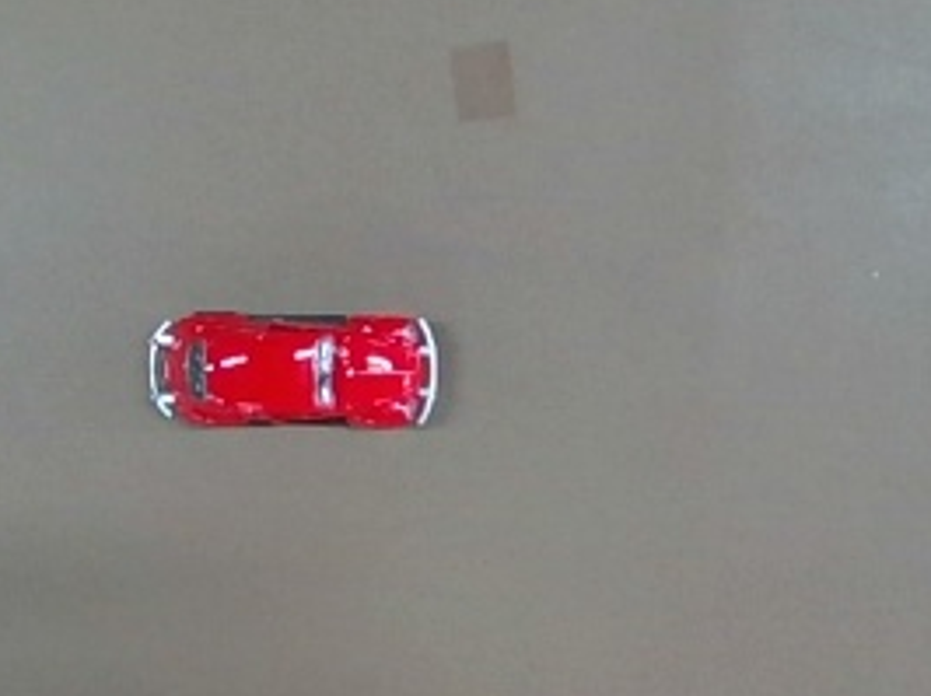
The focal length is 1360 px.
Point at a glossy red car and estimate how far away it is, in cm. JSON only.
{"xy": [222, 365], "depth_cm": 54.6}
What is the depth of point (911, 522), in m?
0.565
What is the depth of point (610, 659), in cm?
58.0
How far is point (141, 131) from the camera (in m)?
0.553
